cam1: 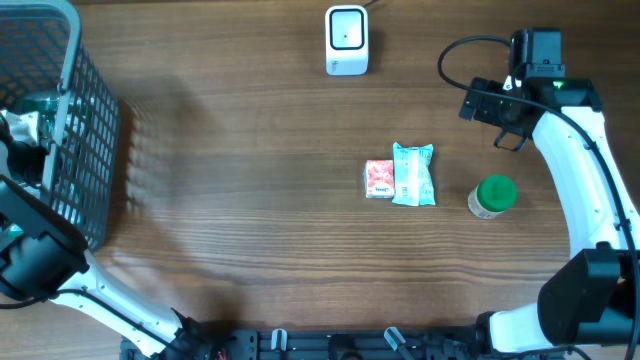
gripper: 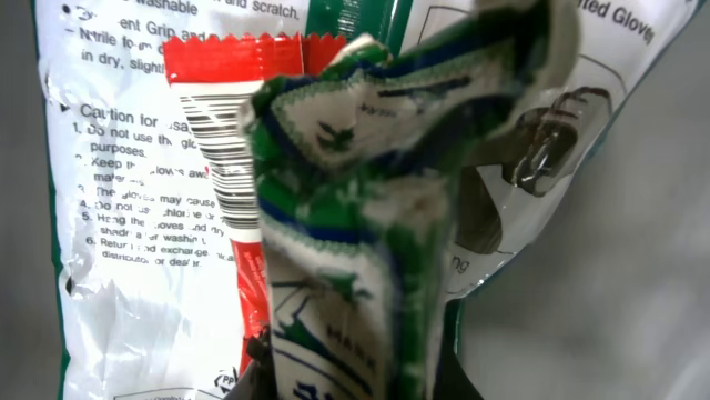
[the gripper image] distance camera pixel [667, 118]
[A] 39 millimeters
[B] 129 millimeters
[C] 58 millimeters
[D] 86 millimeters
D

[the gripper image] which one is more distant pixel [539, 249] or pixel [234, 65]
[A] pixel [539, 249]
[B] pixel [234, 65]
A

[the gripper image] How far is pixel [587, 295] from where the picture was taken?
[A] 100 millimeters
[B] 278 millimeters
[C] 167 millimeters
A

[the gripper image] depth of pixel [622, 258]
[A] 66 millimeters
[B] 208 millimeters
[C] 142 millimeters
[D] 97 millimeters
D

